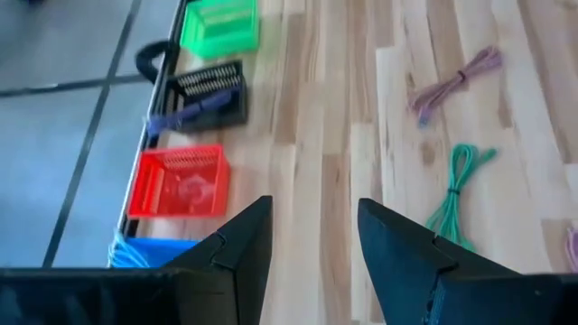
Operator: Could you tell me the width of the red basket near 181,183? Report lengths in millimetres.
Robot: 152
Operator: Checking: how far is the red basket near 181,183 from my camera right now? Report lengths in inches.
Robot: 20.1
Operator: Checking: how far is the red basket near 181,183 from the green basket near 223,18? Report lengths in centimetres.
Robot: 36.4
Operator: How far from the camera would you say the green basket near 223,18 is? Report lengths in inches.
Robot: 24.3
